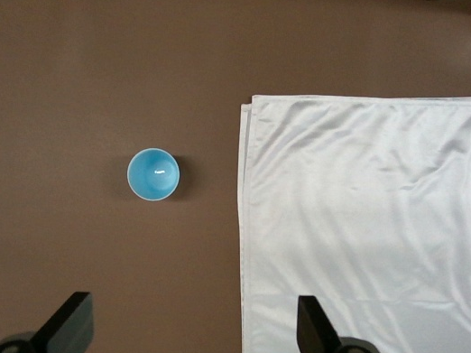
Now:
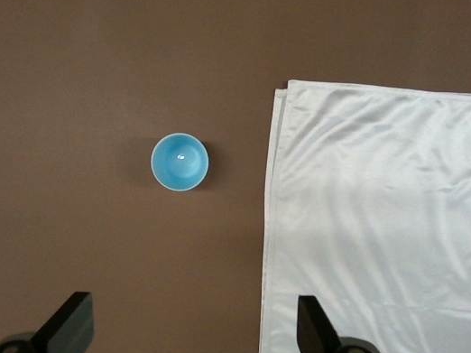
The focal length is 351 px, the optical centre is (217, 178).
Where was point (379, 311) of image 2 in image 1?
[354, 307]
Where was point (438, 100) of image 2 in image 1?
[391, 105]
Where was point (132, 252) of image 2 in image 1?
[117, 262]
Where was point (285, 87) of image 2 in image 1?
[250, 101]
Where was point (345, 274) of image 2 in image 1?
[318, 273]
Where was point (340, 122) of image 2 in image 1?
[303, 130]
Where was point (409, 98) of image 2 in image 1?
[364, 105]
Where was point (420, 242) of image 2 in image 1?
[387, 238]
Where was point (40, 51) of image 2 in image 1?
[26, 83]
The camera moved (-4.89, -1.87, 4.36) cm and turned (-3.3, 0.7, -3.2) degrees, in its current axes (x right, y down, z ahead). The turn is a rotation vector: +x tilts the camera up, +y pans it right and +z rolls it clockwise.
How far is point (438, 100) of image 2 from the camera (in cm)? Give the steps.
In image 1: (391, 105)
Lens distortion: small
Corrected for the turn = (391, 105) rotated by (3.3, -0.7, 3.2) degrees = (392, 94)
Parallax in x = 392 - 438 = -46 px
Pixels from centre = 392 - 217 = 175 px
Depth = (focal length * move right - pixels from centre * move ahead) / parallax = (351 * (-4.89) - 175 * 4.36) / (-46) = (-1716.39 - 763) / (-46) = -2479.39 / (-46) = 53.9 cm
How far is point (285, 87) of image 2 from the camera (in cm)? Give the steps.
In image 1: (250, 101)
Lens distortion: small
Corrected for the turn = (250, 101) rotated by (3.3, -0.7, 3.2) degrees = (251, 82)
Parallax in x = 251 - 285 = -34 px
Pixels from centre = 251 - 217 = 34 px
Depth = (focal length * move right - pixels from centre * move ahead) / parallax = (351 * (-4.89) - 34 * 4.36) / (-34) = (-1716.39 - 148.24) / (-34) = -1864.63 / (-34) = 54.8 cm
